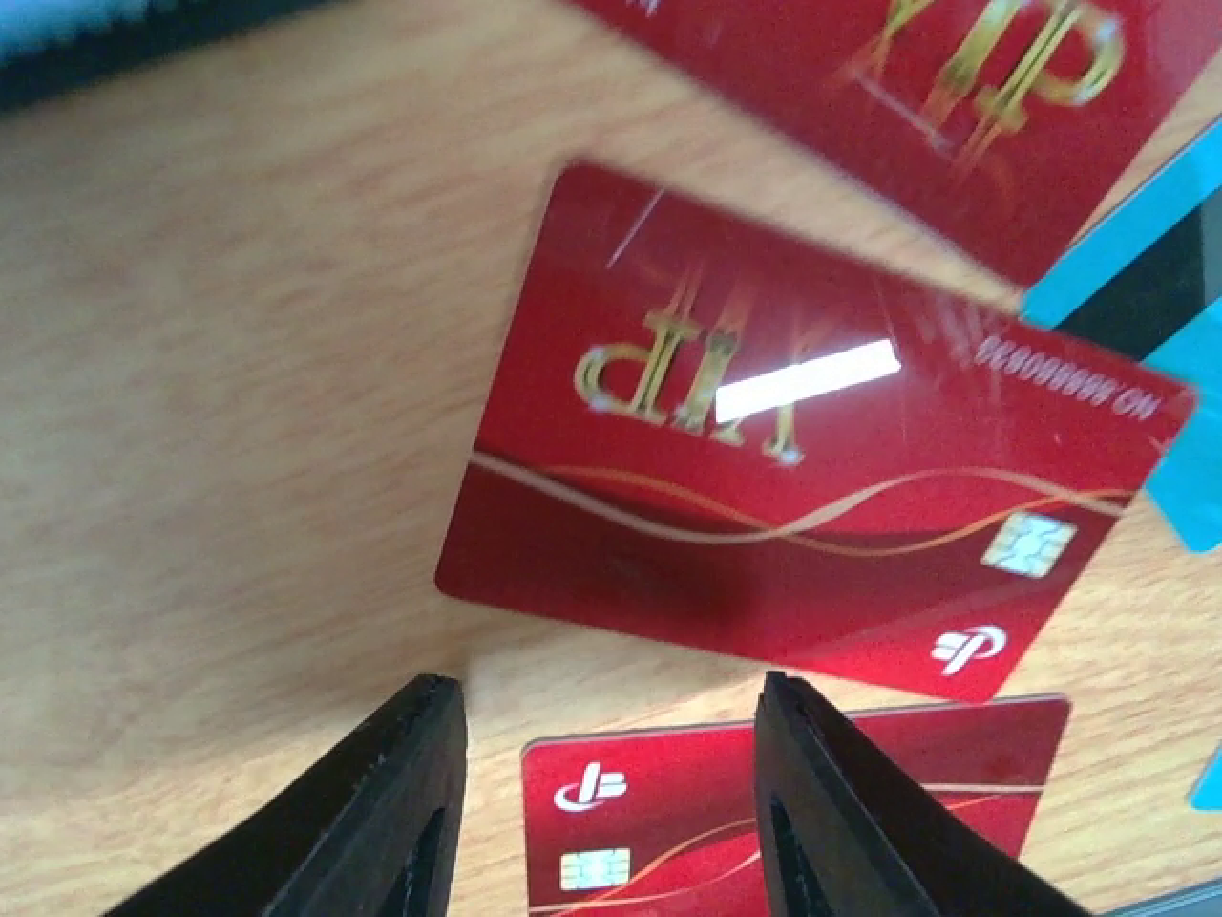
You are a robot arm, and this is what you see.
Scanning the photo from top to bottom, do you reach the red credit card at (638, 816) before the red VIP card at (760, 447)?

no

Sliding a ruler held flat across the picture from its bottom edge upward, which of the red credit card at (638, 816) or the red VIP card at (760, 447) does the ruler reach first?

the red credit card

